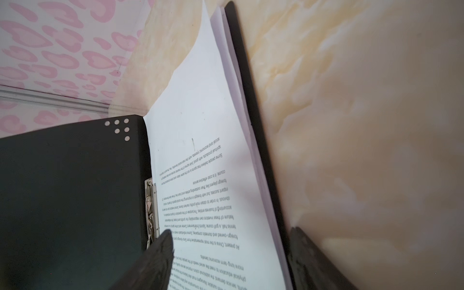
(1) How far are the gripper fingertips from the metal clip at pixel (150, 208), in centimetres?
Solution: Around 20.2 cm.
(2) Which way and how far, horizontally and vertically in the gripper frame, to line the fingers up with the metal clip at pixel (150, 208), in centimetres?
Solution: Left 12.1 cm, down 10.6 cm.
